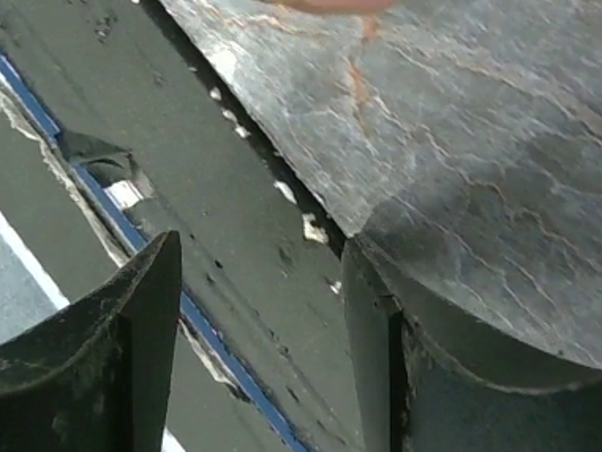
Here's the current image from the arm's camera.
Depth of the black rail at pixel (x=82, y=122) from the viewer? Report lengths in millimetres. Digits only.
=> 182
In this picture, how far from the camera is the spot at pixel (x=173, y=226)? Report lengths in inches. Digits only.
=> 7.2
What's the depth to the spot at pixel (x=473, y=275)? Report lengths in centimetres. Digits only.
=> 14.1
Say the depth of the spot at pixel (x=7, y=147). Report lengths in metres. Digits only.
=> 0.203
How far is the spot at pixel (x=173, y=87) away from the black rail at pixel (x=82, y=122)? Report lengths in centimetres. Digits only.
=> 4.0
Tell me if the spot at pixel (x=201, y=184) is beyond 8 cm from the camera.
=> yes
